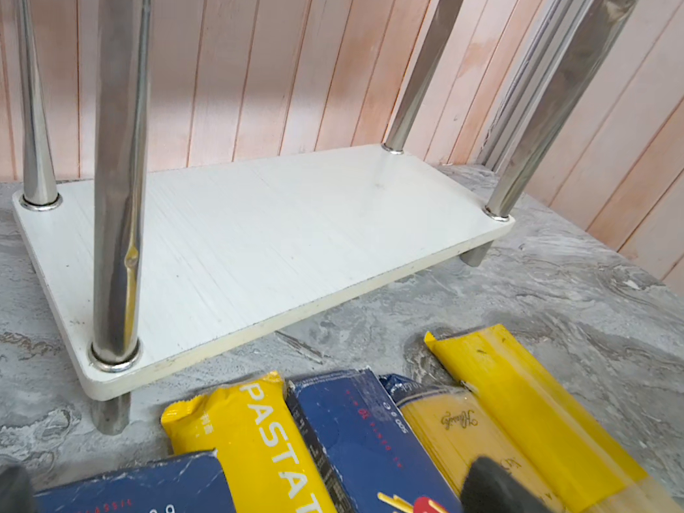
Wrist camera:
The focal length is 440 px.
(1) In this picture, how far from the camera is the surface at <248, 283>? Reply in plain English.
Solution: Depth: 0.319 m.
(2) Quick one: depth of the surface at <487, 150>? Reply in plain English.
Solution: Close to 0.952 m.
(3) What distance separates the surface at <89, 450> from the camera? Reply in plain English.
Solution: 0.251 m, roughly.
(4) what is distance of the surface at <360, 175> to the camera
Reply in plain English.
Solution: Roughly 0.532 m.
